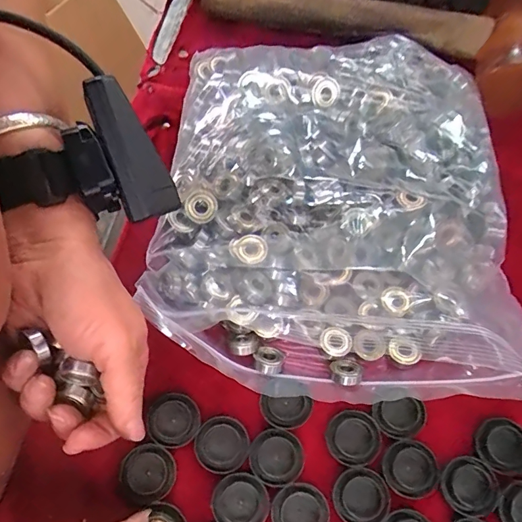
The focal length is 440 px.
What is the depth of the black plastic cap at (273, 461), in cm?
26.4
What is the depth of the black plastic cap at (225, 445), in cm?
27.1
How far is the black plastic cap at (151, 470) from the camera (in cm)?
26.3
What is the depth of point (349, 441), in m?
0.264
